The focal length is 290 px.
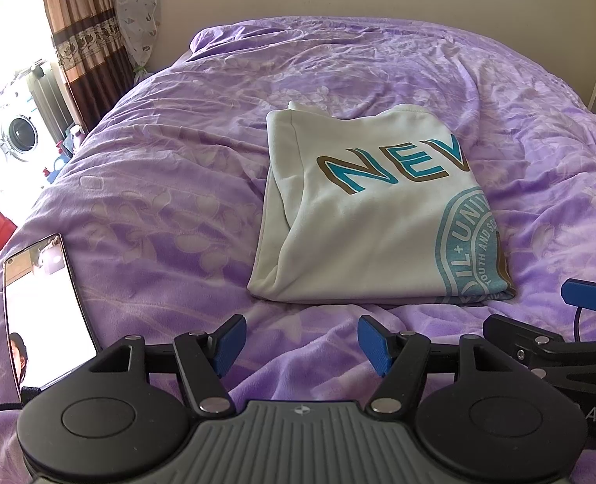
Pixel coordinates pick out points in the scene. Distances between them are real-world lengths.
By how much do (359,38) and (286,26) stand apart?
30.0cm

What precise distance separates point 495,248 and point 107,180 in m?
0.397

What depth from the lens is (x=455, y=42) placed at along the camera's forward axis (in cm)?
80.8

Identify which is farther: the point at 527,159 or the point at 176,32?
the point at 176,32

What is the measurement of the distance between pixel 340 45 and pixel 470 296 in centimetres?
77.6

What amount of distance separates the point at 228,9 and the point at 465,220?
202.2 centimetres

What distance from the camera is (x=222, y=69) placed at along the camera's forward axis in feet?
1.780

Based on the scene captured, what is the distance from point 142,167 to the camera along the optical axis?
274 millimetres

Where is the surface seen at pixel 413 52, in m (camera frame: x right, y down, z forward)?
(0.342, -0.572, 0.685)

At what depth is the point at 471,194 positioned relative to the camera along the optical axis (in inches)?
10.60

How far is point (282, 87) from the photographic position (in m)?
0.515

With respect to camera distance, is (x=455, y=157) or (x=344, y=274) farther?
(x=455, y=157)

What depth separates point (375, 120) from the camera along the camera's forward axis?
39.2cm

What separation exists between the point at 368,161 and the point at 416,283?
0.156 m

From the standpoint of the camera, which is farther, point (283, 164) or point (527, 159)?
point (527, 159)

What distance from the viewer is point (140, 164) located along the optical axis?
27.5 centimetres

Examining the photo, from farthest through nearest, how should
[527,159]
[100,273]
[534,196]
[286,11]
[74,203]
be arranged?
[286,11], [527,159], [534,196], [74,203], [100,273]

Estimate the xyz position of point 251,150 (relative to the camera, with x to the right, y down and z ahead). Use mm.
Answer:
(-58, -114, 348)

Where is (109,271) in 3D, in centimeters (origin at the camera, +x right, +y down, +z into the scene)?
(-14.5, 2.2, 18.9)

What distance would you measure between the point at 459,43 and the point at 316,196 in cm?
109.8

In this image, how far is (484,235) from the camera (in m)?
0.243

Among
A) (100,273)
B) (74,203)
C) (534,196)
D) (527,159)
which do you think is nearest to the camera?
(100,273)

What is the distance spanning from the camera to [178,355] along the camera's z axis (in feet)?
0.263
